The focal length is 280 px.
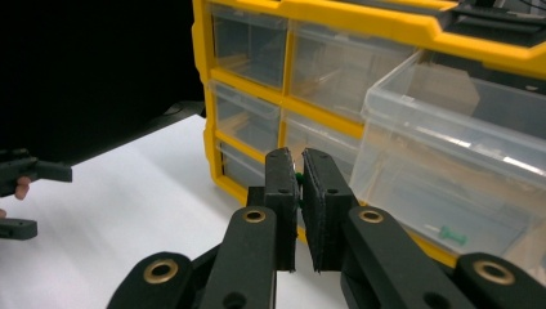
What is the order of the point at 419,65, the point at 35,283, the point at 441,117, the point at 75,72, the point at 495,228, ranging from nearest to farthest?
the point at 441,117
the point at 495,228
the point at 419,65
the point at 35,283
the point at 75,72

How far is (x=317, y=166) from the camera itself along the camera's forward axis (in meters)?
0.095

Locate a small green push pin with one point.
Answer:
[298, 175]

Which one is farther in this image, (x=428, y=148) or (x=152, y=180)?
(x=152, y=180)

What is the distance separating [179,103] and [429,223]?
1.735 metres

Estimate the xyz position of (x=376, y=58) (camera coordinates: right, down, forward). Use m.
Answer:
(0.086, -0.079, 0.230)

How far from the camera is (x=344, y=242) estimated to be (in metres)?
0.078

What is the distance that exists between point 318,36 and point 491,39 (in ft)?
0.412

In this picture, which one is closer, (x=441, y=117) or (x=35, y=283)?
(x=441, y=117)

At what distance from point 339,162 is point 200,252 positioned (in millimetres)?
234

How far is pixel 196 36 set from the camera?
0.353 metres

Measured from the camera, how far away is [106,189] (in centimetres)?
48.2

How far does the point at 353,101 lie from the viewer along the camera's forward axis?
26.4cm

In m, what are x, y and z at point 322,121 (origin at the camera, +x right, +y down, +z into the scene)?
(0.052, -0.034, 0.291)

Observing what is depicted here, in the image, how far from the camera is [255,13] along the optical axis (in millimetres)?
281

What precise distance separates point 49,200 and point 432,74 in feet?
1.838

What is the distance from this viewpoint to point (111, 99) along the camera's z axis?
4.280ft

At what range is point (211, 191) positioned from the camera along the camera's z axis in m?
0.490
